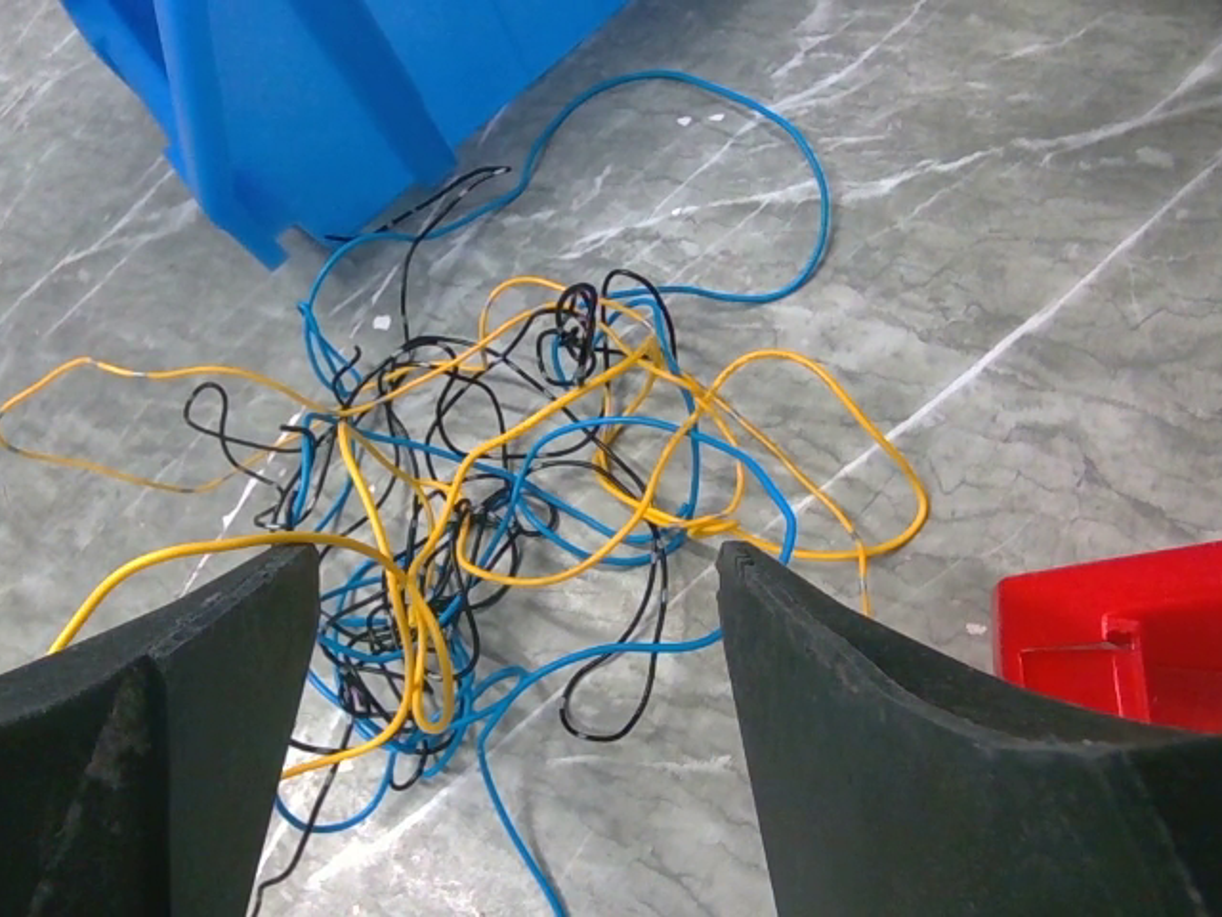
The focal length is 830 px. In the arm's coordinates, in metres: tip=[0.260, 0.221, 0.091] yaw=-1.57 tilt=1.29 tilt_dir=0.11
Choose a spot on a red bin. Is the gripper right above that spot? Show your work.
Red bin: at (1182, 621)
Going straight down, the gripper lands at: (627, 638)
Gap right in the image ≈ 0.109 m
Gap up in the image ≈ -0.012 m, after correcting for the viewing angle (in raw pixels, the point is above the landing spot)
Image right, in the arm's axes = (cos(yaw), sin(yaw)) = (cos(-1.57), sin(-1.57)) = (0.001, -1.000)
Image up, in the arm's axes = (-sin(yaw), cos(yaw)) = (1.000, 0.001)
Move = gap right × image right + gap up × image up = 0.109 × (0.001, -1.000) + (-0.012) × (1.000, 0.001) = (-0.012, -0.109) m
New position = tip + move = (0.260, 0.221) + (-0.012, -0.109) = (0.248, 0.112) m
Distance to move = √((-0.012)² + (-0.109)²) = 0.110 m
Lined up (within 0.02 m)? 0.110 ≥ 0.02, so no
